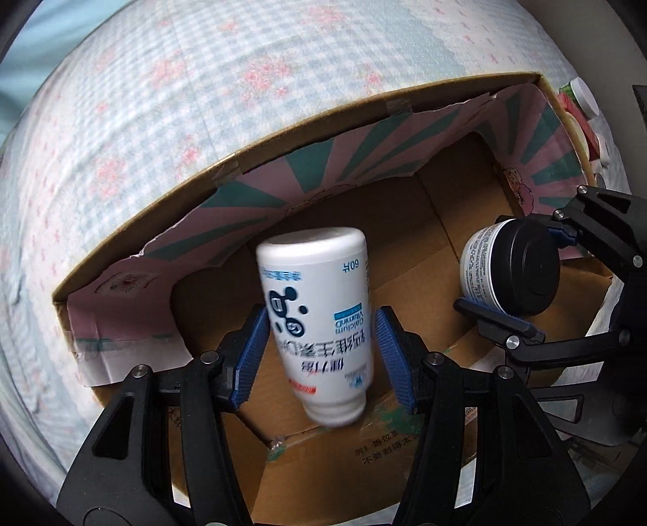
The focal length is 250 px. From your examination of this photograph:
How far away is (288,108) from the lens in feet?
0.554

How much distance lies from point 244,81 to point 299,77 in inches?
1.83

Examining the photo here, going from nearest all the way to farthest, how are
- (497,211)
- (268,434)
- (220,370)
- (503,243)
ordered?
1. (220,370)
2. (503,243)
3. (268,434)
4. (497,211)

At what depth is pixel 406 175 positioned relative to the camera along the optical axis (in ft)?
0.549

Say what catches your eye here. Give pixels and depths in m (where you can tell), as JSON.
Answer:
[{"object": "cardboard box", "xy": [383, 101], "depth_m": 0.076}, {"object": "white bottle", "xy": [319, 319]}]

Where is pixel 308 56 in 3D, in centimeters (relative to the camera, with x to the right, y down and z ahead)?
(-1.3, -16.7, 17.1)

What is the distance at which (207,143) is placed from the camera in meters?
0.165

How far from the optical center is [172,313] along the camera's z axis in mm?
153

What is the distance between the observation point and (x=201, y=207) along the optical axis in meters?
0.081

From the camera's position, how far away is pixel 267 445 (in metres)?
0.151

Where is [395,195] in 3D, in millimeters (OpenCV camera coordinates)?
(51, -37, 171)

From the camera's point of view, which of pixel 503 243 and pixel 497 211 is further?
pixel 497 211

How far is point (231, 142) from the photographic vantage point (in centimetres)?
16.6

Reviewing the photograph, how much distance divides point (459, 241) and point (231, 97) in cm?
21.6

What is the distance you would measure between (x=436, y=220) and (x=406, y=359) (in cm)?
12.6

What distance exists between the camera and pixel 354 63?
6.82 inches

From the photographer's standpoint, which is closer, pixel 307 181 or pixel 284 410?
pixel 307 181

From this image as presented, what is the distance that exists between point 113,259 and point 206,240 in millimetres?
46
